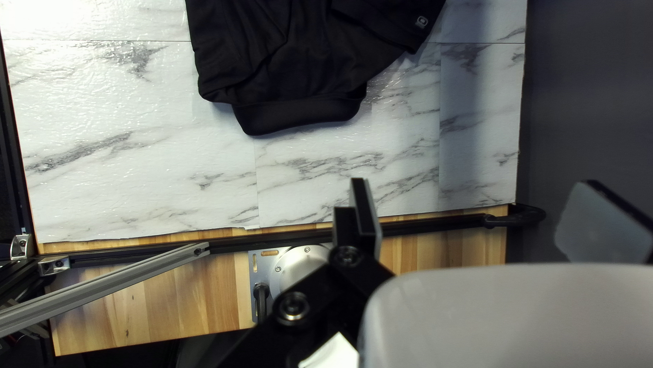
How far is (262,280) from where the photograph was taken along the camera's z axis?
57.4 centimetres

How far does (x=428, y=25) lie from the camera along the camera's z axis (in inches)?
21.45

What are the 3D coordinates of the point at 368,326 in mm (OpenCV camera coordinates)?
(10, 28, 70)

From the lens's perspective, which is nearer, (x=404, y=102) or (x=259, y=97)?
(x=259, y=97)

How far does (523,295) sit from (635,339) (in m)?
0.017

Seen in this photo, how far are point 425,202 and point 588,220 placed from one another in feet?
1.597

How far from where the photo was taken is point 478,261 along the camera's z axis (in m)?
0.657

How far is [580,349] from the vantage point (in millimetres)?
60

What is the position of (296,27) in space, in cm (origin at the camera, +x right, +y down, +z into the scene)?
(-3.2, -22.5, 51.2)

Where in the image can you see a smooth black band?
[299,116]

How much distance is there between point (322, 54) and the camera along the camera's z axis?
1.703ft

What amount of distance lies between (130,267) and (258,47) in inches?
13.18

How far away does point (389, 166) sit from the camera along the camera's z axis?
58.8cm

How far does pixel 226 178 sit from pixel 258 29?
0.218 metres

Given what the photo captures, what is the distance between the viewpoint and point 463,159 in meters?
0.614

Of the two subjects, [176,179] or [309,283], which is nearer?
[309,283]

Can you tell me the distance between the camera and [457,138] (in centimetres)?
60.6

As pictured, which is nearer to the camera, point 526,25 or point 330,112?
point 330,112
